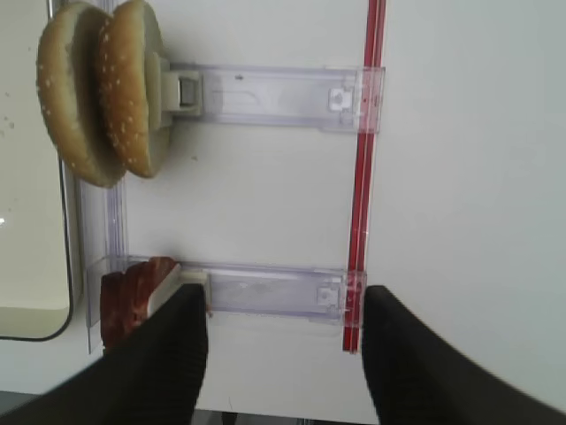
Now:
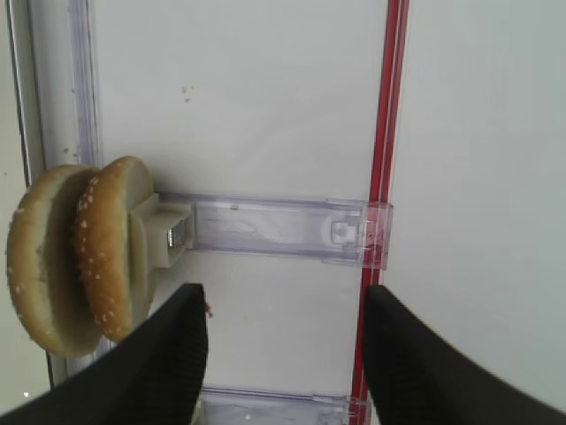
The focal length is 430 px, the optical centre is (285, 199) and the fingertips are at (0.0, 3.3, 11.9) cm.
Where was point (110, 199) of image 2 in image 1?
[130, 12]
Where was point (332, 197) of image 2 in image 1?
[328, 63]
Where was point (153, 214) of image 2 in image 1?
[165, 70]
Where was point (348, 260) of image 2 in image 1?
[344, 127]
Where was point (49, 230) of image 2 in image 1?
[76, 37]
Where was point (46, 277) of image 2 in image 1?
[73, 74]
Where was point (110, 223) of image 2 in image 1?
[131, 29]
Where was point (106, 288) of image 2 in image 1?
[126, 91]
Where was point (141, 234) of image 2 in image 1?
[156, 64]
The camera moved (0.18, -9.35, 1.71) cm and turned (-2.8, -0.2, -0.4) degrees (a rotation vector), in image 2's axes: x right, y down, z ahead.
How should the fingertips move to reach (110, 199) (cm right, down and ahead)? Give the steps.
In image 1: (130, 12)
Lens distortion: small
Without the rotation = (130, 12) rotated by (2.8, 0.2, 0.4) degrees = (130, -14)
Parallax in y = -14 - 199 = -213 px
Pixels from centre = -14 - 199 = -213 px
Depth = (focal length * move down - pixels from centre * move ahead) / parallax = (430 * (-9.35) - (-213) * 1.71) / (-213) = (-4020.5 - (-364.23)) / (-213) = -3656.27 / (-213) = 17.2 cm
Right of the camera = (x - centre x) * depth / focal length = (110 - 285) * 17.2 / 430 = -7.0 cm
Down from the camera = (y - centre y) * depth / focal length = (199 - 199) * 17.2 / 430 = 0.0 cm
Offset = (right, down, depth) - fingertips = (-7.0, 0.0, 17.2) - (0.0, 3.3, 11.9) = (-7.0, -3.3, 5.3) cm
Between the fingers? no
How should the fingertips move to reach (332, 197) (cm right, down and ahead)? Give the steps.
In image 1: (328, 63)
Lens distortion: small
Without the rotation = (328, 63) rotated by (2.8, 0.2, 0.4) degrees = (331, 40)
Parallax in y = 40 - 197 = -157 px
Pixels from centre = 40 - 199 = -159 px
Depth = (focal length * move down - pixels from centre * move ahead) / parallax = (430 * (-9.35) - (-159) * 1.71) / (-157) = (-4020.5 - (-271.89)) / (-157) = -3748.61 / (-157) = 23.9 cm
Right of the camera = (x - centre x) * depth / focal length = (332 - 285) * 23.9 / 430 = 2.6 cm
Down from the camera = (y - centre y) * depth / focal length = (197 - 199) * 23.9 / 430 = -0.1 cm
Offset = (right, down, depth) - fingertips = (2.6, -0.1, 23.9) - (0.0, 3.3, 11.9) = (2.6, -3.4, 12.0) cm
Between the fingers? no
